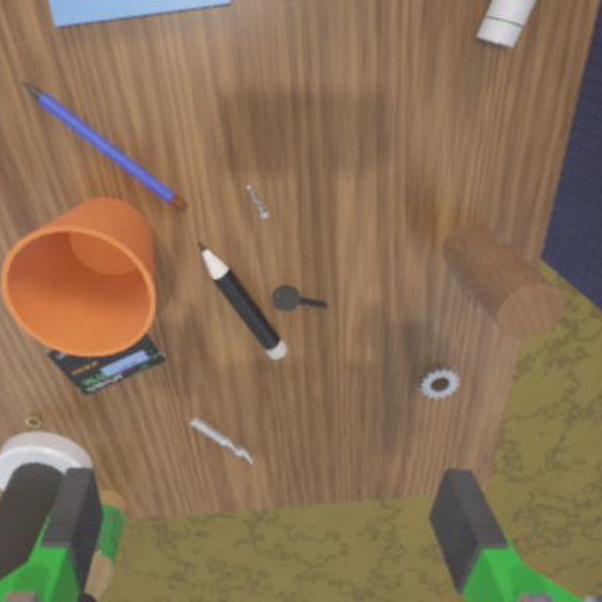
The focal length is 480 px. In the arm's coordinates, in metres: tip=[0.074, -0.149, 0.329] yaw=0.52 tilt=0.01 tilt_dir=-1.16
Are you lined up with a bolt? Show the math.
Bolt: pixel (257, 201)
Spot straight below the gripper: (248, 198)
Offset right in the image ≈ 0.006 m
Offset up in the image ≈ -0.001 m
Image right, in the arm's axes = (cos(yaw), sin(yaw)) = (cos(0.52), sin(0.52)) = (0.868, 0.497)
Image up, in the arm's axes = (-sin(yaw), cos(yaw)) = (-0.497, 0.868)
Move = offset right × image right + offset up × image up = 0.006 × (0.868, 0.497) + (-0.001) × (-0.497, 0.868) = (0.006, 0.002) m
Goal = tip + move = (0.074, -0.149) + (0.006, 0.002) = (0.080, -0.147) m
Distance to move = √(0.006² + 0.002²) = 0.006 m
Lined up (within 0.02 m)? 0.006 < 0.02, so yes
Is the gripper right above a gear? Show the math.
Gear: pixel (438, 373)
Spot straight below the gripper: (248, 198)
Offset right in the image ≈ 0.163 m
Offset up in the image ≈ -0.148 m
Image right, in the arm's axes = (cos(yaw), sin(yaw)) = (cos(0.52), sin(0.52)) = (0.868, 0.497)
Image up, in the arm's axes = (-sin(yaw), cos(yaw)) = (-0.497, 0.868)
Move = offset right × image right + offset up × image up = 0.163 × (0.868, 0.497) + (-0.148) × (-0.497, 0.868) = (0.215, -0.047) m
Goal = tip + move = (0.074, -0.149) + (0.215, -0.047) = (0.289, -0.196) m
Distance to move = √(0.215² + (-0.047)²) = 0.220 m
Lined up (within 0.02 m)? 0.220 ≥ 0.02, so no
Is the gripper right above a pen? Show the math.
Pen: pixel (105, 148)
Spot straight below the gripper: (248, 198)
Offset right in the image ≈ -0.092 m
Offset up in the image ≈ 0.034 m
Image right, in the arm's axes = (cos(yaw), sin(yaw)) = (cos(0.52), sin(0.52)) = (0.868, 0.497)
Image up, in the arm's axes = (-sin(yaw), cos(yaw)) = (-0.497, 0.868)
Move = offset right × image right + offset up × image up = -0.092 × (0.868, 0.497) + 0.034 × (-0.497, 0.868) = (-0.097, -0.016) m
Goal = tip + move = (0.074, -0.149) + (-0.097, -0.016) = (-0.023, -0.165) m
Distance to move = √((-0.097)² + (-0.016)²) = 0.098 m
Lined up (within 0.02 m)? 0.098 ≥ 0.02, so no
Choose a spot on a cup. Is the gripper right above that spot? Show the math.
Cup: pixel (85, 279)
Spot straight below the gripper: (248, 198)
Offset right in the image ≈ -0.117 m
Offset up in the image ≈ -0.057 m
Image right, in the arm's axes = (cos(yaw), sin(yaw)) = (cos(0.52), sin(0.52)) = (0.868, 0.497)
Image up, in the arm's axes = (-sin(yaw), cos(yaw)) = (-0.497, 0.868)
Move = offset right × image right + offset up × image up = -0.117 × (0.868, 0.497) + (-0.057) × (-0.497, 0.868) = (-0.073, -0.108) m
Goal = tip + move = (0.074, -0.149) + (-0.073, -0.108) = (0.001, -0.257) m
Distance to move = √((-0.073)² + (-0.108)²) = 0.130 m
Lined up (within 0.02 m)? 0.130 ≥ 0.02, so no
